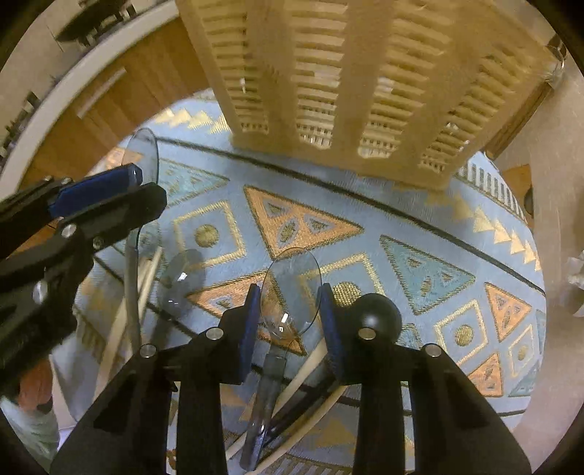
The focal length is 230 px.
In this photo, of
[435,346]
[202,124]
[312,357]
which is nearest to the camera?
[435,346]

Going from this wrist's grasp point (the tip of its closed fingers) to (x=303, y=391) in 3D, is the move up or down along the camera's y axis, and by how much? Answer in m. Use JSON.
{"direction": "down", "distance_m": 0.061}

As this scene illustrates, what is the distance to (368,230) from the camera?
14.7cm

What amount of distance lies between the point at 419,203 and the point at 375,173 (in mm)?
42

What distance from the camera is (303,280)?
0.460ft

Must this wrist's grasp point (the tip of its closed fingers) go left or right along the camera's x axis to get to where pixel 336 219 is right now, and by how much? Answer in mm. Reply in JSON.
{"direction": "right", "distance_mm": 30}

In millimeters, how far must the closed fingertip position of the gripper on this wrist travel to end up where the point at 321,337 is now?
31

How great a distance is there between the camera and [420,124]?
100mm

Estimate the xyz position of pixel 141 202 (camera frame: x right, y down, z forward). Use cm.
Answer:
(-6.6, -1.6, 8.3)

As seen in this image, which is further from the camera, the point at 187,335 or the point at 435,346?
the point at 187,335

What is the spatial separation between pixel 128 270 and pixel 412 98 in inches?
7.19

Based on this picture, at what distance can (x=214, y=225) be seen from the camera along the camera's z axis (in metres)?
0.154

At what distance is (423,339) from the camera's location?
0.123m

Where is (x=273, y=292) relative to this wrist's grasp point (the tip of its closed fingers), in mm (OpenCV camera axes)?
(-12, -2, 10)

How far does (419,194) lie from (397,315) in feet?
0.304

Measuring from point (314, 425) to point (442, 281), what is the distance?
5.28 inches

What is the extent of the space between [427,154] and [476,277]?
0.103 meters

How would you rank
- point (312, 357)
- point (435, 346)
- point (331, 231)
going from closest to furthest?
point (435, 346)
point (312, 357)
point (331, 231)

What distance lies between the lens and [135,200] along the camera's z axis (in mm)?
80

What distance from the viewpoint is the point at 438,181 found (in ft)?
0.468

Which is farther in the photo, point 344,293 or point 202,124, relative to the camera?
point 202,124

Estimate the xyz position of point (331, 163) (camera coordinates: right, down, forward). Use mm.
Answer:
(30, -55, 158)

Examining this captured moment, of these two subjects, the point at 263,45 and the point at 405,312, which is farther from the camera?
the point at 405,312

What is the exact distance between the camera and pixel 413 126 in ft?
0.337

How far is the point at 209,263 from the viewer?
0.147 meters

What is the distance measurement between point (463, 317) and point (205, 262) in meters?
0.193

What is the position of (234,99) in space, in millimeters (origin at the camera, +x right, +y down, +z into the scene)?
(-37, -90, 123)
